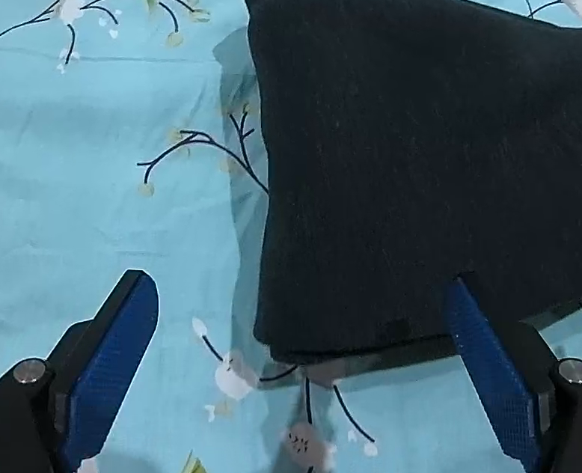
### I wonder if the spot seen at (461, 161) is further away from the camera than the light blue floral bedsheet seen at (49, 175). Reply YES or NO.
NO.

### Kindly provide the distance between the point at (221, 209) and the point at (302, 165). Measure in inches. Roughly is fine. Leave out the unit.
2

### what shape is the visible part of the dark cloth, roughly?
it looks roughly four-sided, with a rounded corner near the bottom left.

### How far is the light blue floral bedsheet seen at (49, 175) located from the spot seen at (461, 161) in inches? Roughly is fine. Leave out the unit.
7

### How long would a straight line from the point at (194, 198) to the point at (5, 165) be in inches? Roughly is fine. Leave out the unit.
4

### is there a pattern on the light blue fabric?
yes, it has a pattern of flowers and thin dark branches.

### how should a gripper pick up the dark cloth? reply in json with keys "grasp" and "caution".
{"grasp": "pinch the layers together at a folded edge and lift slowly", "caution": "avoid catching the light blue fabric underneath"}

